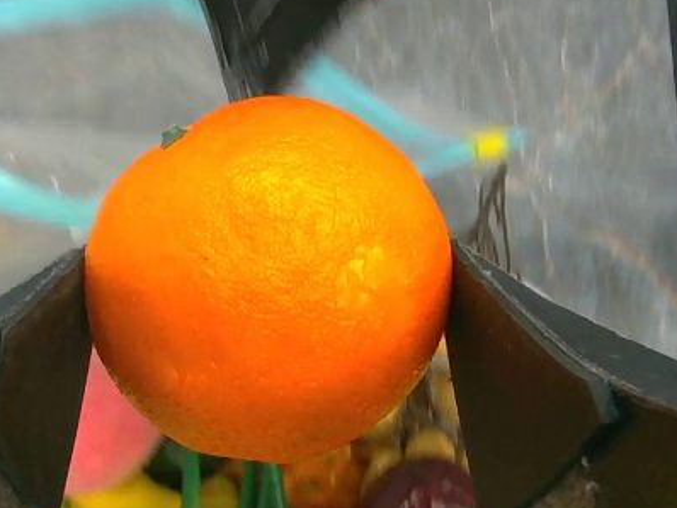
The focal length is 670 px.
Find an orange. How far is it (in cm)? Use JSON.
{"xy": [271, 247], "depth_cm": 11.5}
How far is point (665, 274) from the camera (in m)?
0.416
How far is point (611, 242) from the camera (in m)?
0.430
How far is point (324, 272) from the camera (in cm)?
11.5
